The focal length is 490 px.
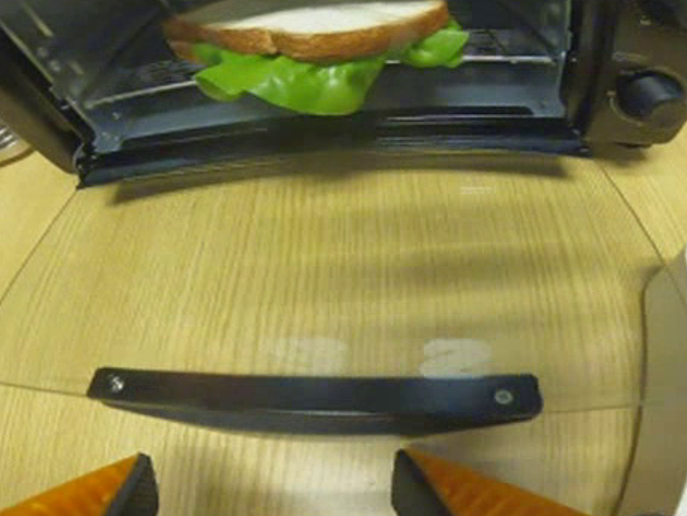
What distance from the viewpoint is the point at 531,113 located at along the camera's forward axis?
0.240 meters

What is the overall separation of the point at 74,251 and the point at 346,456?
0.703 ft

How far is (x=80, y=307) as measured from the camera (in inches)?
9.75

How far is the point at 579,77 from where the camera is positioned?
8.33 inches

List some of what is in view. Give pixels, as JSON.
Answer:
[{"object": "black door handle", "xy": [316, 396]}, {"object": "black toaster oven", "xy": [647, 38]}]

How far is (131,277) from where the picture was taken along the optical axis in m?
0.253

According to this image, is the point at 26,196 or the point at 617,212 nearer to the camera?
the point at 617,212

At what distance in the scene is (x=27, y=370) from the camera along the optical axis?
229 millimetres

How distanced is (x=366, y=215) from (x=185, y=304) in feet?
0.344

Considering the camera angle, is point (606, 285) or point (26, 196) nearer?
point (606, 285)

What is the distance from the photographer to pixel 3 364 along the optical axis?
235mm

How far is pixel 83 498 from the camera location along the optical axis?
0.102 metres

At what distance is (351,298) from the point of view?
0.225 m

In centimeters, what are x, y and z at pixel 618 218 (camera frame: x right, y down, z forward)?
(14.3, -2.6, 22.6)

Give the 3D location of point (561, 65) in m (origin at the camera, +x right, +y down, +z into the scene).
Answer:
(0.115, -0.114, 0.218)

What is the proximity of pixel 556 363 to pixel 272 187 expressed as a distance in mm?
180

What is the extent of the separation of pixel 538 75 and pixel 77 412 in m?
0.318

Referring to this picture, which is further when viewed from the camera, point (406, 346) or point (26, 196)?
point (26, 196)
